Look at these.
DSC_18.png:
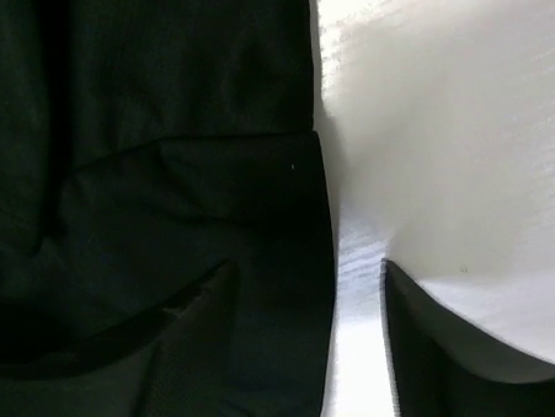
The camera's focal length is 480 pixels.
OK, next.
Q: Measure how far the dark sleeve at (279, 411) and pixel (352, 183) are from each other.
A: 101 mm
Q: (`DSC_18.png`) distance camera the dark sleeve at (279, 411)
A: 188 mm
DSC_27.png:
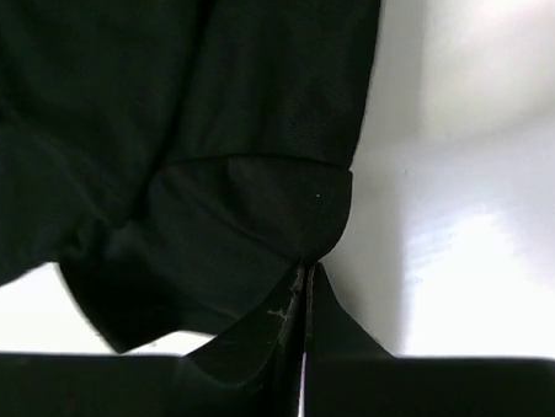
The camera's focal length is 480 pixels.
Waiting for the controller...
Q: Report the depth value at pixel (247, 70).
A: 188 mm
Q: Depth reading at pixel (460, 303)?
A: 194 mm
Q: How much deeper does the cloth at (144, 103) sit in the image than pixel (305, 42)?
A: 37 mm
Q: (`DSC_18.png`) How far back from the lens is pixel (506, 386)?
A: 41 mm
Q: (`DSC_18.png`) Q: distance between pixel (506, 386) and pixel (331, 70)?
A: 101 mm
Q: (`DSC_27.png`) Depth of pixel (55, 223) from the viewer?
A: 262 mm
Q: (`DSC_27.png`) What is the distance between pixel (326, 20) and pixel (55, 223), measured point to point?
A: 177 mm
